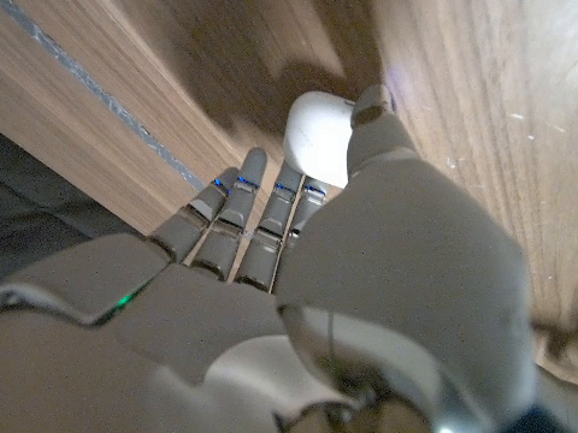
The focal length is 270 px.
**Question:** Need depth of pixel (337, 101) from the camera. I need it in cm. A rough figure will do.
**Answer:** 13 centimeters

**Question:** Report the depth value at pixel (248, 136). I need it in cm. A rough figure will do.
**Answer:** 19 centimeters

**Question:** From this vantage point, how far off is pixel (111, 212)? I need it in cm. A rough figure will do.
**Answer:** 43 centimeters

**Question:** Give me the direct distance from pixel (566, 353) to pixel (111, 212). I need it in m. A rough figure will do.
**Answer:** 0.60 meters

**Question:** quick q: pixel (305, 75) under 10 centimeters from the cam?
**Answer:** no

